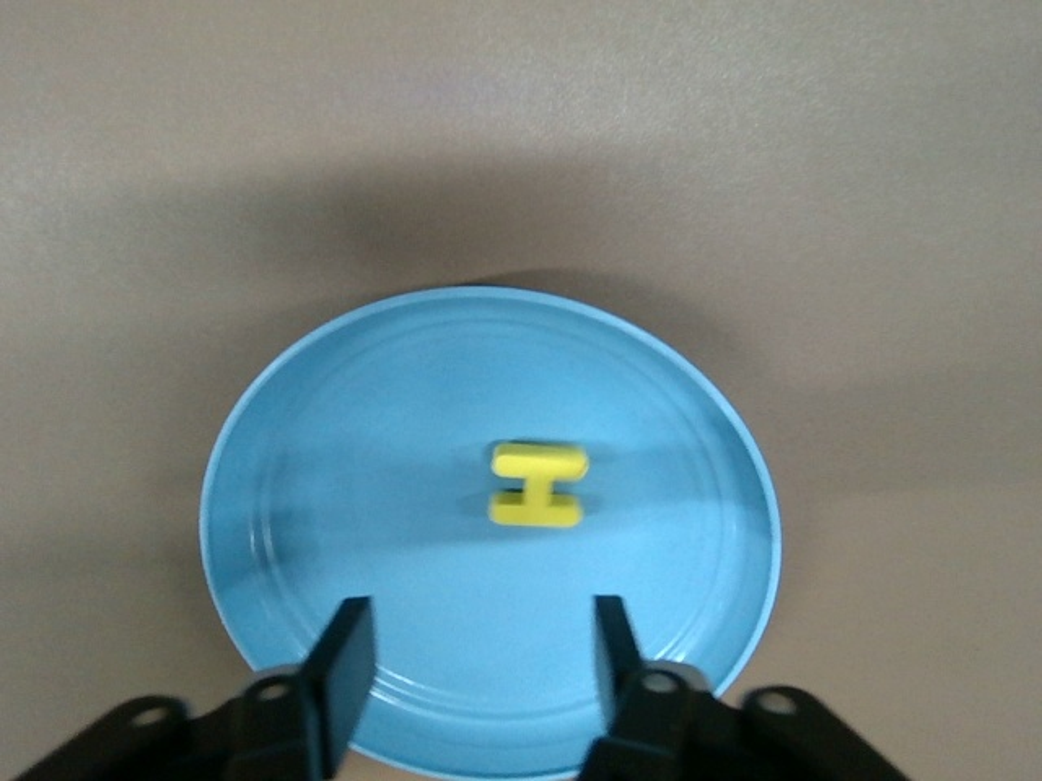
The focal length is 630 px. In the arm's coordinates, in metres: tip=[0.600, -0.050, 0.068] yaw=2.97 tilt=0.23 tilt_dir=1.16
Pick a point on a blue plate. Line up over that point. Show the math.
Blue plate: at (326, 488)
Going straight down, the gripper lands at: (501, 509)
Offset right in the picture ≈ -0.065 m
Offset up in the picture ≈ 0.002 m
Picture right, in the arm's axes = (cos(yaw), sin(yaw)) = (cos(2.97), sin(2.97)) = (-0.985, 0.171)
Picture up, in the arm's axes = (-sin(yaw), cos(yaw)) = (-0.171, -0.985)
Move = offset right × picture right + offset up × picture up = -0.065 × (-0.985, 0.171) + 0.002 × (-0.171, -0.985) = (0.064, -0.013) m
New position = tip + move = (0.600, -0.050) + (0.064, -0.013) = (0.664, -0.063) m
Distance to move = √(0.064² + (-0.013)²) = 0.065 m
Already lined up (within 0.02 m)? 0.065 ≥ 0.02, so no
